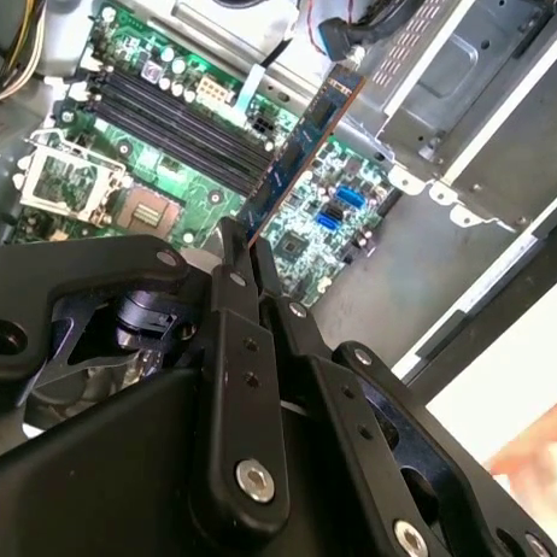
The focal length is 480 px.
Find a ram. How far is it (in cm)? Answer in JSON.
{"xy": [306, 141], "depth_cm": 14.6}
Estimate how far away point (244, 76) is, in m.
0.322
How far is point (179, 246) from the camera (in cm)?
37.9
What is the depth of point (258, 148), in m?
0.333
